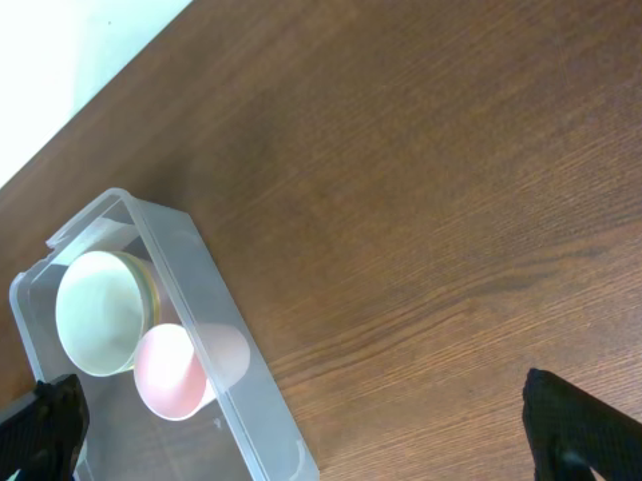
Depth of the spot at (547, 34) from the viewer? (in millimetres)
about 338 millimetres
Of the spot at (421, 255) and the spot at (248, 328), which one is farther from the camera?
the spot at (248, 328)
checking depth order, the spot at (117, 259) or the spot at (512, 396) nearer the camera?
the spot at (512, 396)
How far is the spot at (581, 394) located from the spot at (117, 259)? (in millimetres)
about 396 millimetres
Which one is farther, camera-wise: the spot at (631, 210) or the spot at (581, 394)?
the spot at (631, 210)
